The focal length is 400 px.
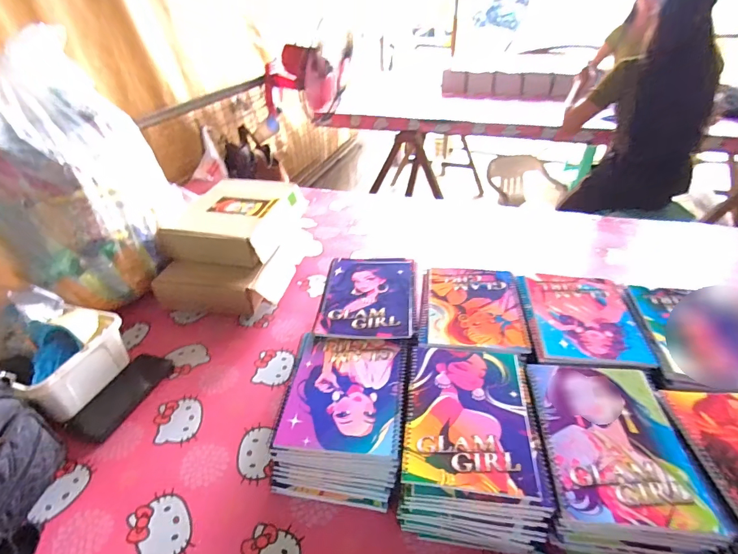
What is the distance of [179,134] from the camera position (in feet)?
4.529

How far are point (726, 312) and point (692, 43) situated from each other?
124.7 cm

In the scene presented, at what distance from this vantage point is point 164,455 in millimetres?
578

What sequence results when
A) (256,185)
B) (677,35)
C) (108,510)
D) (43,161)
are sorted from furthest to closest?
(677,35)
(256,185)
(43,161)
(108,510)

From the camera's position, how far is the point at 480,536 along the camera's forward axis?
1.465ft

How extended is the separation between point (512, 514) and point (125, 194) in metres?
0.838

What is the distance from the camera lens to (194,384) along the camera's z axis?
67.8 cm

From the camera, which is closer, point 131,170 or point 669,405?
point 669,405

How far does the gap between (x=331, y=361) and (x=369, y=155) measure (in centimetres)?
249.4

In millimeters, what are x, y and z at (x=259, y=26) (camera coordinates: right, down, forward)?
(-508, -1158, 1830)

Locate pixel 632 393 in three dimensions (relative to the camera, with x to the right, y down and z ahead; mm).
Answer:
(335, 147, 503)

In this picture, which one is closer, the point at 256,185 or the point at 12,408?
the point at 12,408

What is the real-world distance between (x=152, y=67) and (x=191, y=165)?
0.326 meters

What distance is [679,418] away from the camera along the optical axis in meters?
0.474

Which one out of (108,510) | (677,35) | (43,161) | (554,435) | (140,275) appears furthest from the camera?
(677,35)

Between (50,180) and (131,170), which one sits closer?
(50,180)

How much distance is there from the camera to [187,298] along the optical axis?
82.1 cm

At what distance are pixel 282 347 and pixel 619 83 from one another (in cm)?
159.9

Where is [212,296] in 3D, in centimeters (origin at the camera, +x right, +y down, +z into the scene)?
(-32.4, 4.0, 82.1)

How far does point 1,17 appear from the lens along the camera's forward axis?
957 mm

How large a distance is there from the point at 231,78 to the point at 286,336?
1.362 m

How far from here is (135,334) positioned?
787 mm

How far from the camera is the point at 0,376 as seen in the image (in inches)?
20.76
